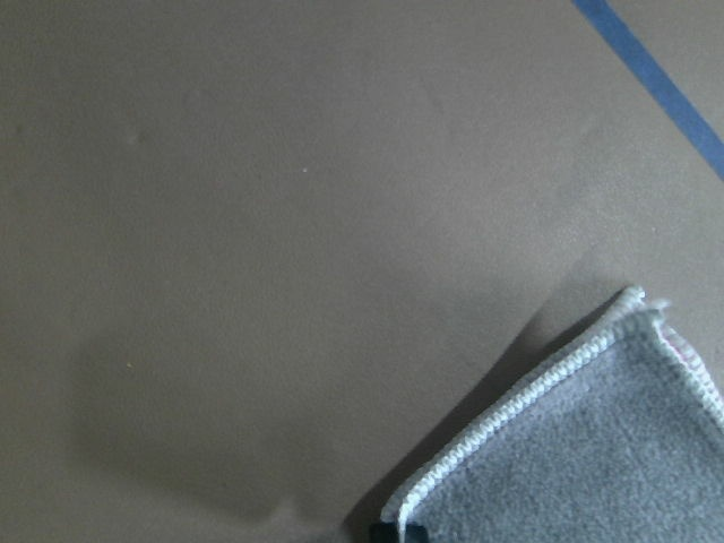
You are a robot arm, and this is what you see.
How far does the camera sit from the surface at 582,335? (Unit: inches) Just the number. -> 6.9
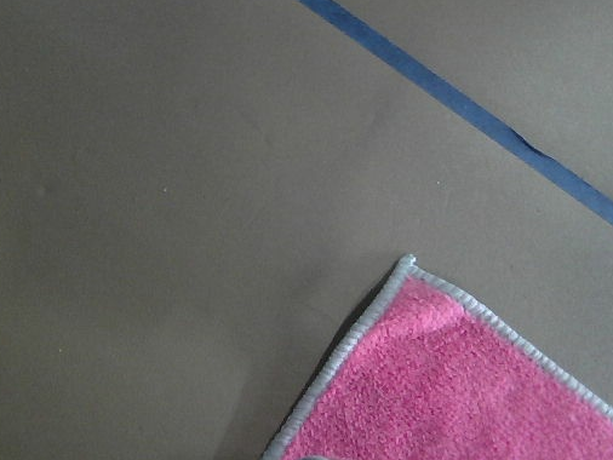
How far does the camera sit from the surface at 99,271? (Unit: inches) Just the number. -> 8.6
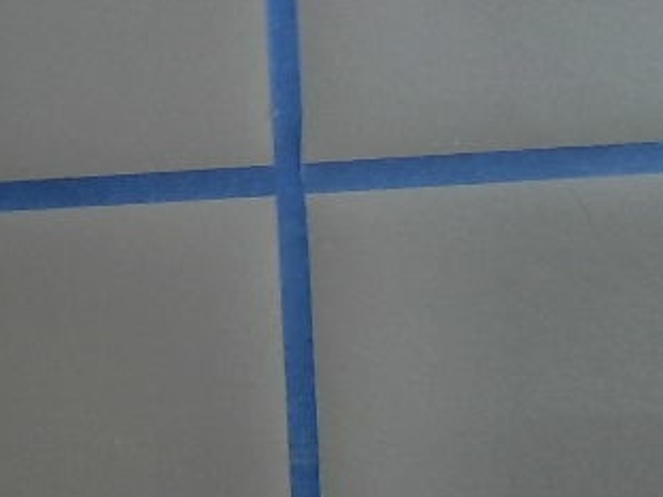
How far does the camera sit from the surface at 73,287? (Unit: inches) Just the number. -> 12.4
